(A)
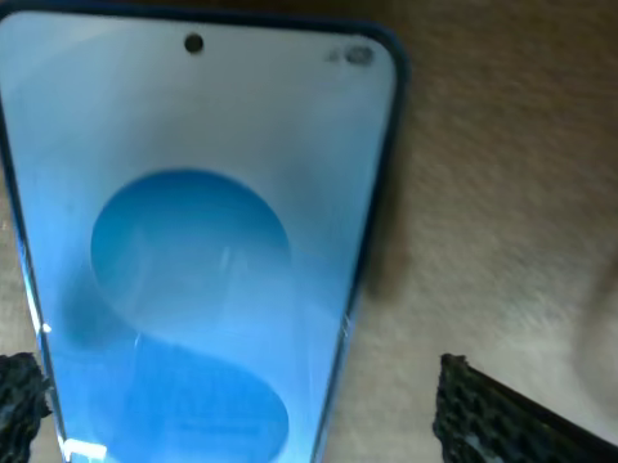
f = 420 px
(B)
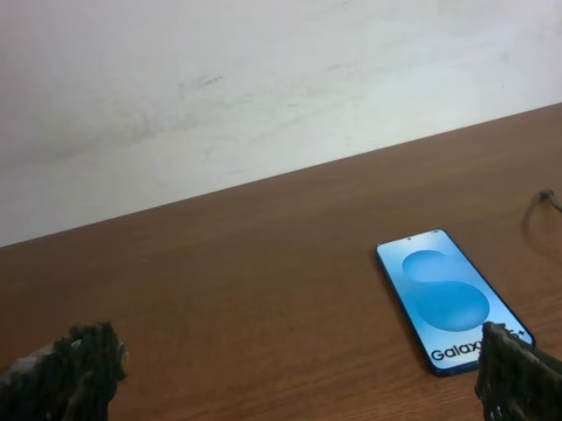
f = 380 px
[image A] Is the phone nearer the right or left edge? Left.
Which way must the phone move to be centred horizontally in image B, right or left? Left.
